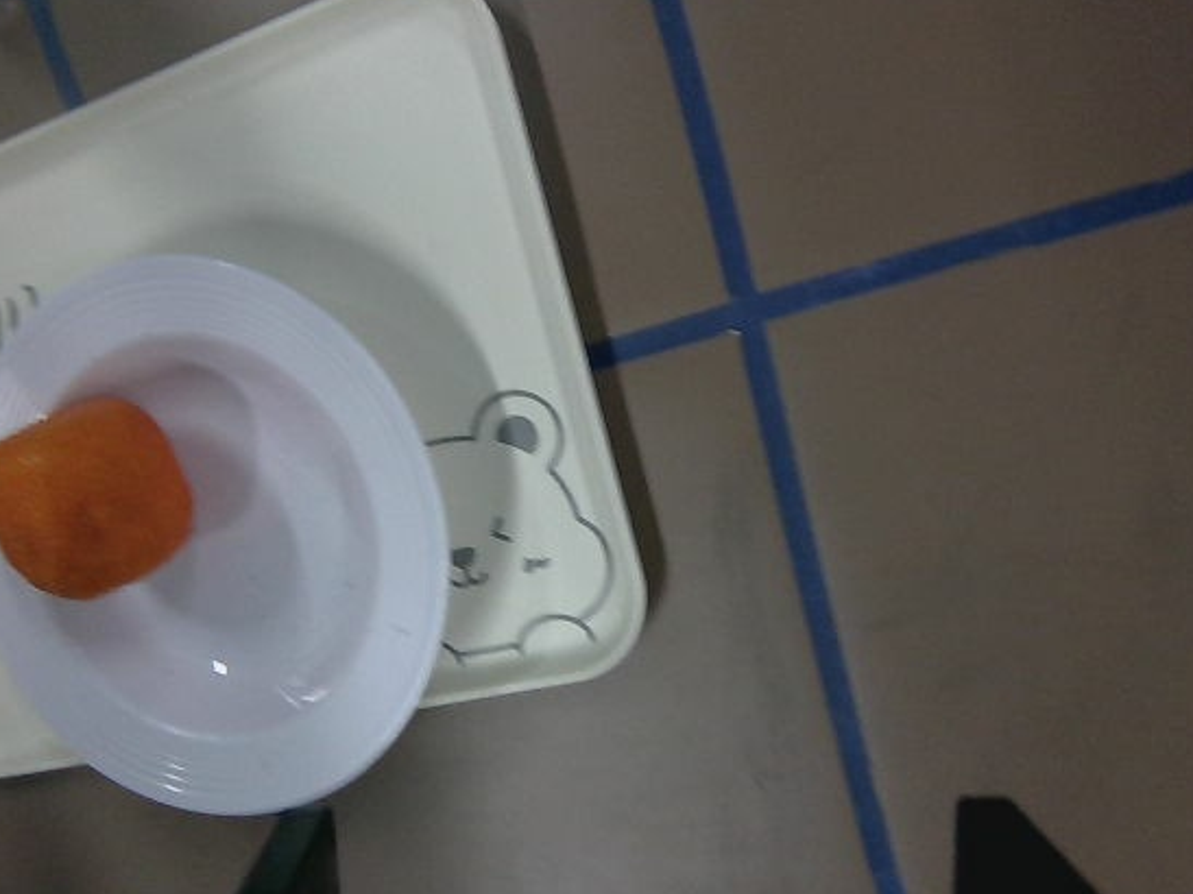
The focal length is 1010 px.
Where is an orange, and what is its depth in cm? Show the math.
Position in the image: (86, 502)
Edges: (47, 419), (128, 581)
Size in pixels = √((128 − 47)² + (581 − 419)²) = 181 px
Physical size ≈ 6.8 cm
Distance from the camera = focal length × physical size / size in pixels = 1010 × 6.8 / 181 = 37.9 cm
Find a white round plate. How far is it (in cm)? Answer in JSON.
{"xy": [232, 685], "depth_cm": 43.3}
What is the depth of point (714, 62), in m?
0.341
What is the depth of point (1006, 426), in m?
0.330
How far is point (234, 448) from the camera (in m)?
0.416
